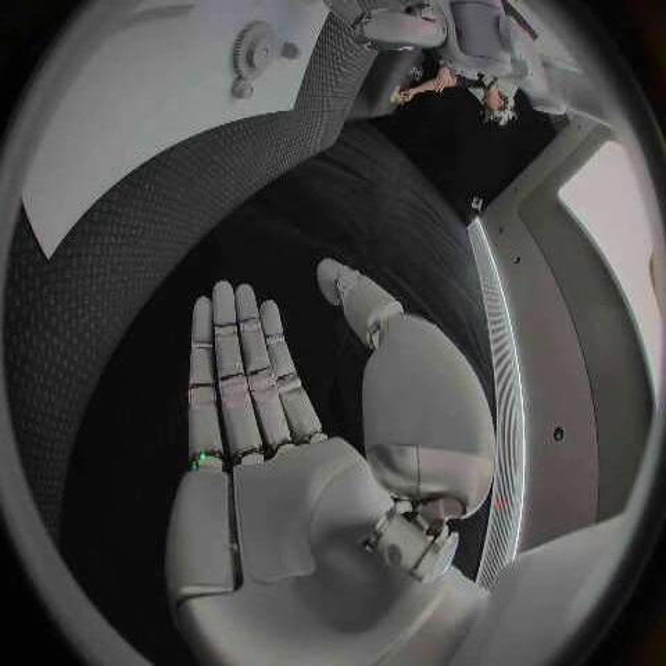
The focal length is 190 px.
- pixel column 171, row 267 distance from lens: 0.217m
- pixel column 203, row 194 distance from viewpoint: 0.205m
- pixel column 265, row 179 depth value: 0.354m
